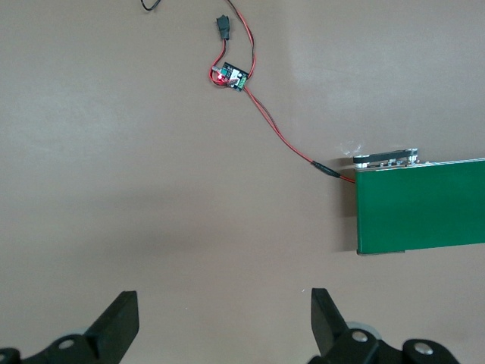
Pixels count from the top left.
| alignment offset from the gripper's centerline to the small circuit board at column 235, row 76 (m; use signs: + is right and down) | [-0.008, -0.225] |
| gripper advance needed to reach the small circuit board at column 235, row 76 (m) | 0.383 |
